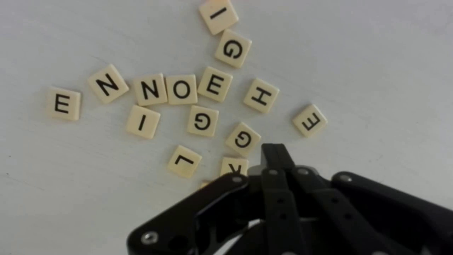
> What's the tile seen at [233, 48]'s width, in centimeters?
The tile seen at [233, 48]: about 1.8 cm.
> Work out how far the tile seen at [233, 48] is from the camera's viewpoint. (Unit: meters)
Around 0.162 m.
